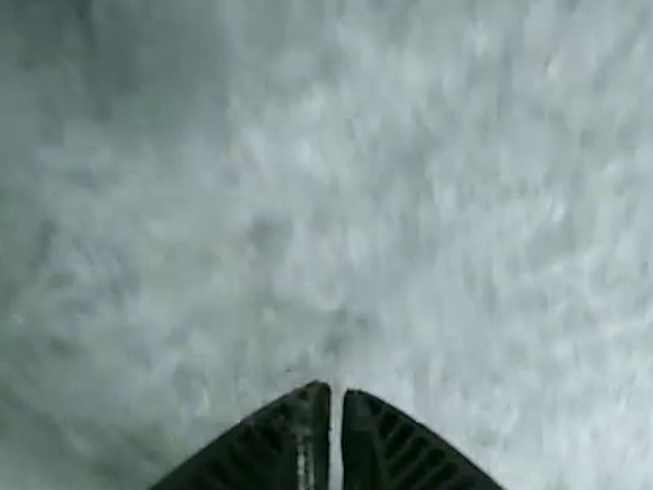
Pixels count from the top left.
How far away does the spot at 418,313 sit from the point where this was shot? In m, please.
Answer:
Roughly 0.207 m.
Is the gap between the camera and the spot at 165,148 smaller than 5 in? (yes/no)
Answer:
no
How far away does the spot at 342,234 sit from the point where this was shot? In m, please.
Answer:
Estimated at 0.199 m.
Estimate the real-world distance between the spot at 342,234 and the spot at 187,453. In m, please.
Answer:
0.099 m or so.
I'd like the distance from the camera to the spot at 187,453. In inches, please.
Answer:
The depth is 9.5 in.
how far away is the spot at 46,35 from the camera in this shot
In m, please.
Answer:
The depth is 0.186 m.
